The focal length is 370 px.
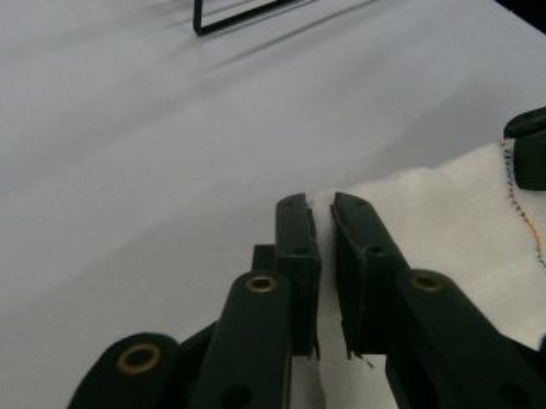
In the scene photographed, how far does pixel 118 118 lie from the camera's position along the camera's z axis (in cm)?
16.5

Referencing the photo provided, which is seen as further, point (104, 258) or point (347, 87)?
point (347, 87)

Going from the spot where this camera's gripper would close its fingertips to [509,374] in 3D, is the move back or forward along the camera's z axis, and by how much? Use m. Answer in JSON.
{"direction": "back", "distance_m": 0.067}

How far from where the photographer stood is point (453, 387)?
4.8 centimetres

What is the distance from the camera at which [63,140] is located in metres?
0.153

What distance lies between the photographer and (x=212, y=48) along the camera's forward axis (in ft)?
0.678

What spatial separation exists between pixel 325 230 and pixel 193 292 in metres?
0.061

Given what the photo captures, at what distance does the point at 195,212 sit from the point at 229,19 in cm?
13.6

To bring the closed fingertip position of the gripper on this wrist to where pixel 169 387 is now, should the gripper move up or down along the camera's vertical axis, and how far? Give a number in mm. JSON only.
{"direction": "down", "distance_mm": 19}

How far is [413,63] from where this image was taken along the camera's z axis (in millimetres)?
252

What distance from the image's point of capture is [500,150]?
5.40 inches

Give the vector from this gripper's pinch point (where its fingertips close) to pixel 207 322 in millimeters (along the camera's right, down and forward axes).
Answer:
(-35, 34, 16)

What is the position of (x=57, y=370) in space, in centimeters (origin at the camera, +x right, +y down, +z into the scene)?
(-6.4, 5.0, 11.1)

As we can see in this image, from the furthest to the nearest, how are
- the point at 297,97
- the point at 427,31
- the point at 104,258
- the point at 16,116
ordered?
the point at 427,31
the point at 297,97
the point at 16,116
the point at 104,258

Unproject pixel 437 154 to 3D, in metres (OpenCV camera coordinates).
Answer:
(0.094, -0.029, 0.208)

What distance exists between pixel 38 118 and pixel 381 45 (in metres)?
0.212

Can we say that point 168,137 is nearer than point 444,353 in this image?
No

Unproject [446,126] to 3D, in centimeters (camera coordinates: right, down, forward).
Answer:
(10.6, -4.7, 22.3)

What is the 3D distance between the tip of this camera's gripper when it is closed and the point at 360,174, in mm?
81

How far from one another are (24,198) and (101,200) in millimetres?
26

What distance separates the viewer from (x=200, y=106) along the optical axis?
0.595 feet

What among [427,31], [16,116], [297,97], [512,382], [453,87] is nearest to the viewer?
[512,382]

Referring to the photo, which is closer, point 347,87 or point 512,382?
point 512,382

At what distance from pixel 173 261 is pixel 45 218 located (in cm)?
4.8

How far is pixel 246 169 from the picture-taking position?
0.553 feet

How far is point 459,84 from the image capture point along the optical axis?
25.3 cm

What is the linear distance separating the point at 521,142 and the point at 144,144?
14.8 cm
